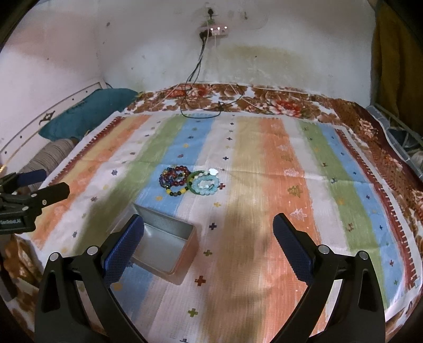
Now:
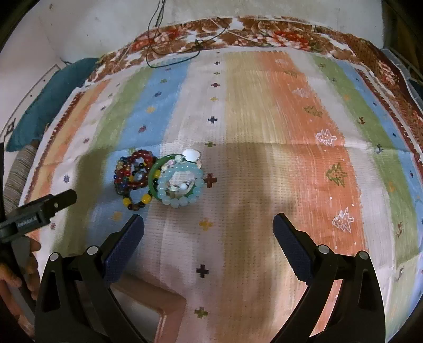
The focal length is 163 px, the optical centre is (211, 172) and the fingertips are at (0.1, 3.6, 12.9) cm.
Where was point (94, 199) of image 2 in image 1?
[141, 187]
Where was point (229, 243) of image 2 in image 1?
[228, 213]
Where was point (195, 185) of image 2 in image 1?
[214, 186]
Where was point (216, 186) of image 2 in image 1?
[224, 188]
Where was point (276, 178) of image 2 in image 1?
[257, 188]
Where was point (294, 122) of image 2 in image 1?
[272, 163]
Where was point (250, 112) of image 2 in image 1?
[247, 156]
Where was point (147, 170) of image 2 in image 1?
[186, 176]
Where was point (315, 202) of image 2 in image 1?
[279, 203]
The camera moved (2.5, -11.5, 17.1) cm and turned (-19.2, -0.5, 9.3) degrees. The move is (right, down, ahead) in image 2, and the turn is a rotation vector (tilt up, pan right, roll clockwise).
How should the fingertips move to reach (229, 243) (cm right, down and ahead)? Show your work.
In image 1: (228, 213)
Lens distortion: small
Corrected for the turn = (228, 213) rotated by (19.2, 0.5, -9.3) degrees = (231, 154)
Disparity in y = 154 - 243 = -89 px
Pixels from centre = 154 - 172 = -18 px
Depth = (focal length * move down - pixels from centre * move ahead) / disparity = (163 * (-11.5) - (-18) * 17.1) / (-89) = (-1874.5 - (-307.8)) / (-89) = -1566.7 / (-89) = 17.6 cm
Right of the camera ≈ 2.1 cm
Down from the camera ≈ 8.2 cm
From the fingertips = (right, down, depth) - fingertips = (2.1, 8.2, 17.6) - (0.1, 3.6, 12.9) = (2.0, 4.6, 4.7) cm
Between the fingers? no
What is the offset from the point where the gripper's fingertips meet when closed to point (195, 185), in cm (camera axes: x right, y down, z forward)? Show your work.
In image 1: (214, 186)
Lens distortion: small
Corrected for the turn = (214, 186) rotated by (19.2, 0.5, -9.3) degrees = (213, 130)
Disparity in y = 130 - 185 = -55 px
Pixels from centre = 130 - 172 = -42 px
Depth = (focal length * move down - pixels from centre * move ahead) / disparity = (163 * (-11.5) - (-42) * 17.1) / (-55) = (-1874.5 - (-718.2)) / (-55) = -1156.3 / (-55) = 21.0 cm
Right of the camera = (x - centre x) * depth / focal length = (195 - 211) * 21.0 / 163 = -2.1 cm
Down from the camera = (y - centre y) * depth / focal length = (185 - 172) * 21.0 / 163 = 1.7 cm
From the fingertips = (right, down, depth) - fingertips = (-2.1, 1.7, 21.0) - (0.1, 3.6, 12.9) = (-2.2, -1.9, 8.1) cm
Between the fingers? no
